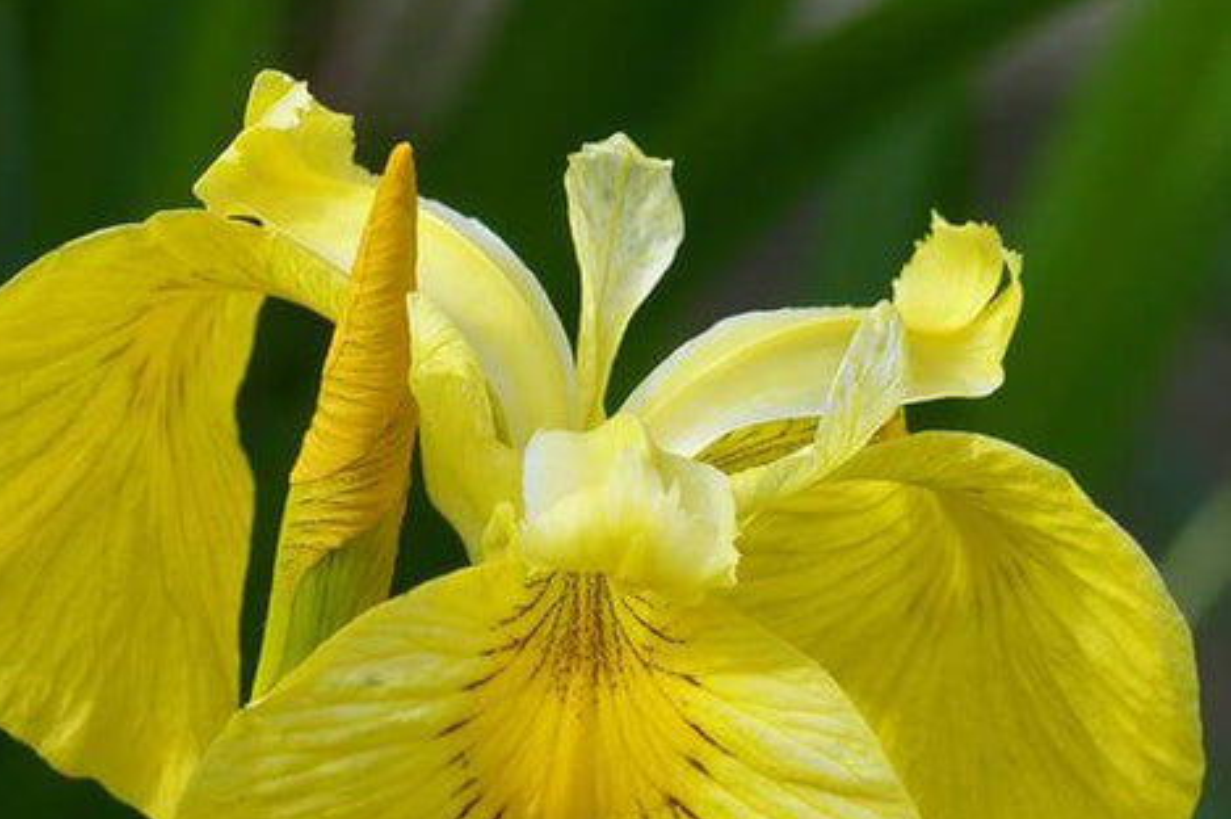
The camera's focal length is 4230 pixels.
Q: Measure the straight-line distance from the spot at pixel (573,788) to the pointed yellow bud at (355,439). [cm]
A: 2.5 centimetres
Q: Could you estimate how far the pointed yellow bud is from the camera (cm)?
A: 24.9 centimetres
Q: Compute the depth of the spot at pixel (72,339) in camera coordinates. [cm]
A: 26.2 centimetres
